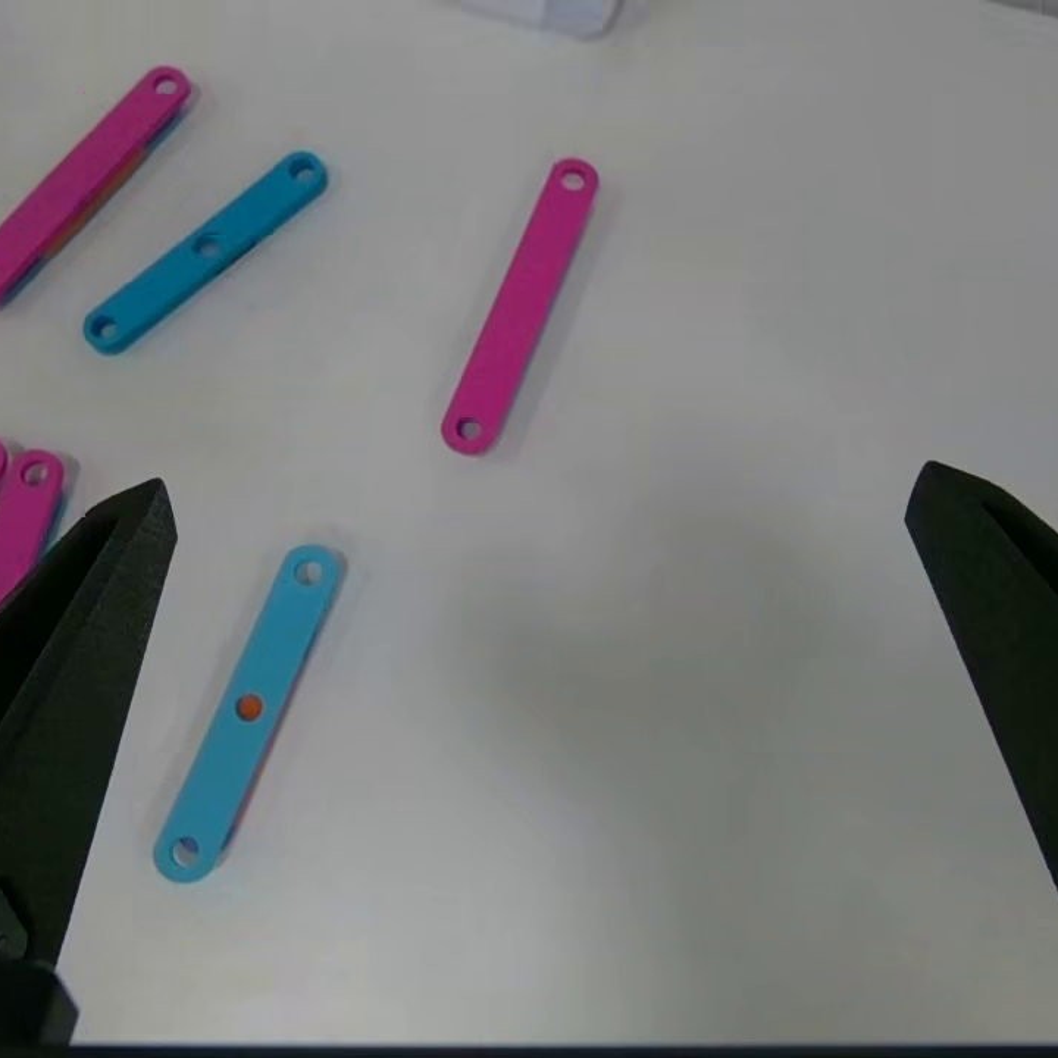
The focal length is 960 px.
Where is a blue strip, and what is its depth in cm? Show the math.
Pixel: (171, 281)
Edge pixels: (89, 345), (321, 161)
Span in the image = sqrt((321 - 89)**2 + (345 - 161)**2) = 296 px
True span ~ 11.9 cm
Depth = focal length * true span / span in the image = 960 * 11.9 / 296 = 38.6 cm
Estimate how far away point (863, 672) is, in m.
0.33
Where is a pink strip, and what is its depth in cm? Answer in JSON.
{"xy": [537, 274], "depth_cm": 36.4}
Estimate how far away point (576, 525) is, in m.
0.35
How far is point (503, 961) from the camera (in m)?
0.31
